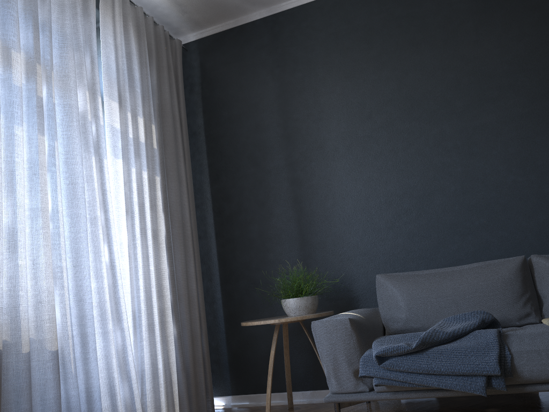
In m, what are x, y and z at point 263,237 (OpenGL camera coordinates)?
(-0.08, -0.18, -3.56)

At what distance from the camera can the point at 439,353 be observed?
2178 mm

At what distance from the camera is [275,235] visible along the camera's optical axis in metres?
3.53

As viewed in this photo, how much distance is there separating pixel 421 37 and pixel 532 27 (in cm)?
70

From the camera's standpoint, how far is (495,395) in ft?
9.37

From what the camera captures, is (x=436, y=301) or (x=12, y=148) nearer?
(x=12, y=148)

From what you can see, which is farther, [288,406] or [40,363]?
[288,406]

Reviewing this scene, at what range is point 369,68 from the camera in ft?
11.3

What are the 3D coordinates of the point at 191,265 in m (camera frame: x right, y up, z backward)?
(-0.57, -0.35, -3.22)

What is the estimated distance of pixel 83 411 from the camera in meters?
2.13

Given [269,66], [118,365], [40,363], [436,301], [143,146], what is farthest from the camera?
[269,66]

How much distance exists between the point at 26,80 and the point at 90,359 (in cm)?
131

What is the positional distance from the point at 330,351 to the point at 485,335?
0.73m

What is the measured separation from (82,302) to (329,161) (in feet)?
6.47

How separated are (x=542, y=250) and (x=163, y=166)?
8.01 ft

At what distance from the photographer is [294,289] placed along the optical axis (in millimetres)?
2888

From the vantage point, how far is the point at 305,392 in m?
3.29

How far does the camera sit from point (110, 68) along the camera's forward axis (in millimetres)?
2828

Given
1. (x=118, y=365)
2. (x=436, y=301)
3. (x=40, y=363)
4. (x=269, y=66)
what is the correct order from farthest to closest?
(x=269, y=66)
(x=436, y=301)
(x=118, y=365)
(x=40, y=363)

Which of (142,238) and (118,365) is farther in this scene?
(142,238)

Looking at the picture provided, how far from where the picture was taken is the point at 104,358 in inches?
89.5

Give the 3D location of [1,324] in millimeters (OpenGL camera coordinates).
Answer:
(-1033, -419, -1802)

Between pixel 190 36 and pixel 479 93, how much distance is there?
2.35 metres
